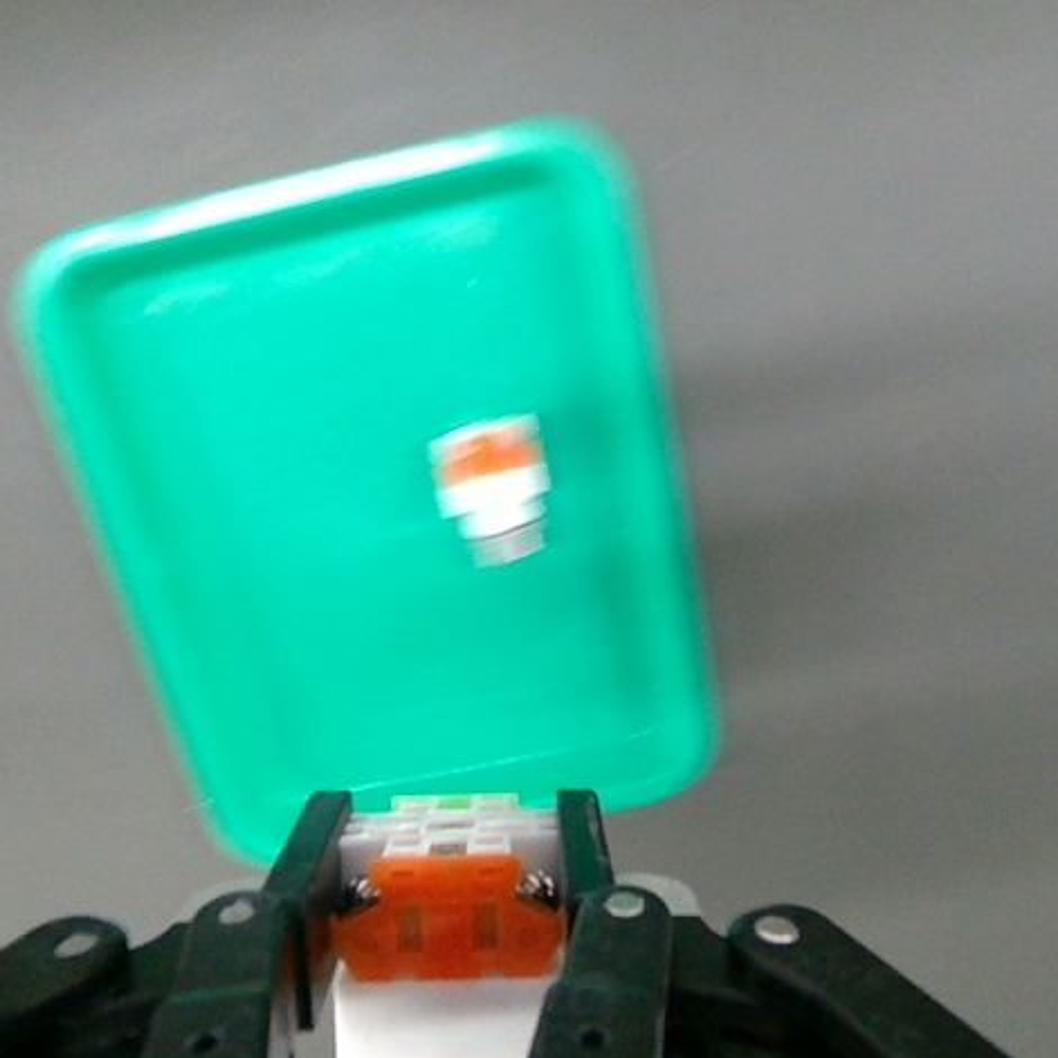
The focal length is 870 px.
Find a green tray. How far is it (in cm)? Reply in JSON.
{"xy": [257, 353], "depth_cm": 40.8}
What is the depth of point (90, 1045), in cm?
10.4
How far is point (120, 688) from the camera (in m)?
0.466
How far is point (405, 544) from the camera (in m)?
0.438
